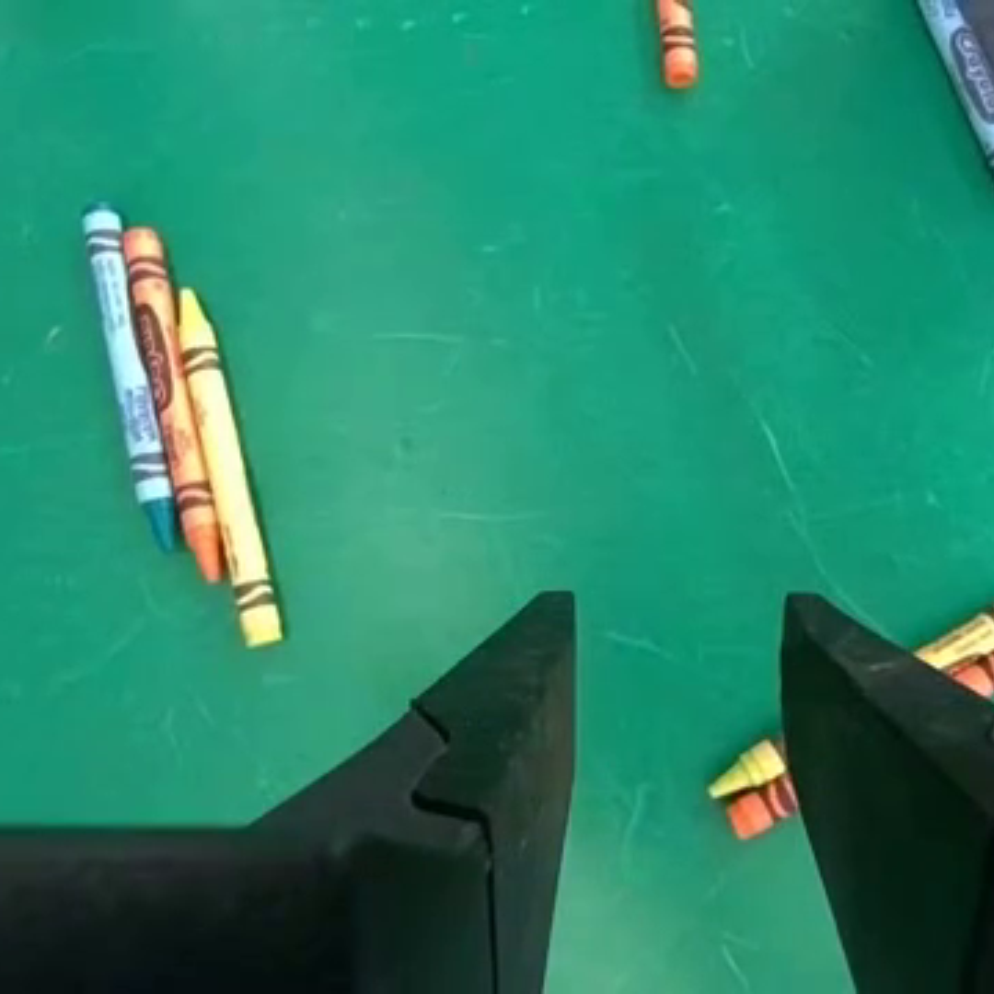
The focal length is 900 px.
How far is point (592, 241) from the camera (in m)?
0.236
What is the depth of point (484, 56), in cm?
24.5
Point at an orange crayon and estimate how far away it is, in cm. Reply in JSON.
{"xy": [147, 258], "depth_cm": 22.7}
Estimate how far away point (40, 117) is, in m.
0.241
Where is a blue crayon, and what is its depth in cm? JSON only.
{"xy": [103, 225], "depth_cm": 22.8}
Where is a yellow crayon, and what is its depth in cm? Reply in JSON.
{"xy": [244, 550], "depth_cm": 21.5}
